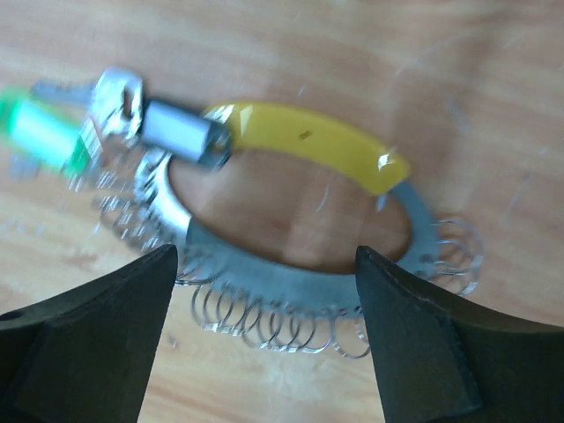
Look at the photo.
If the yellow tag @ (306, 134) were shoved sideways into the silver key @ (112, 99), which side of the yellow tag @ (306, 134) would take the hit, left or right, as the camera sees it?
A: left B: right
A: left
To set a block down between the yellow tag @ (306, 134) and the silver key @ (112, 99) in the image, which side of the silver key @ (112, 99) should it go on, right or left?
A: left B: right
B: right
